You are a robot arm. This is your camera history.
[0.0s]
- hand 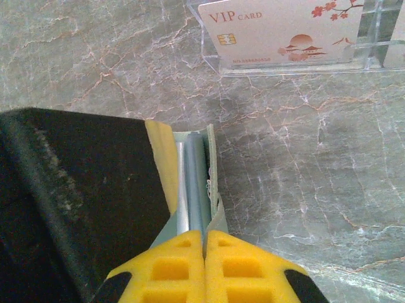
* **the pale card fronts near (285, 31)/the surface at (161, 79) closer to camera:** the pale card fronts near (285, 31)
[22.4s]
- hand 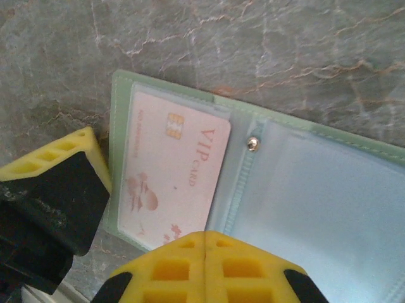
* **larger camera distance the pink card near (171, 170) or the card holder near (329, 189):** the pink card
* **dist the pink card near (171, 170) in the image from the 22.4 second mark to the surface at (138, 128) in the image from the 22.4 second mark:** 1.2 inches
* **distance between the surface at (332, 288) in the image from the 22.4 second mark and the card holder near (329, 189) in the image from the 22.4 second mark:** 1.8 inches
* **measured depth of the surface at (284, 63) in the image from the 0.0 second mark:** 6.7 inches
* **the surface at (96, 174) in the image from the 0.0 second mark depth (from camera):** 2.6 inches
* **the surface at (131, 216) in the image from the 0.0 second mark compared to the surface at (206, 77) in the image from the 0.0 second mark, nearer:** the surface at (131, 216) in the image from the 0.0 second mark
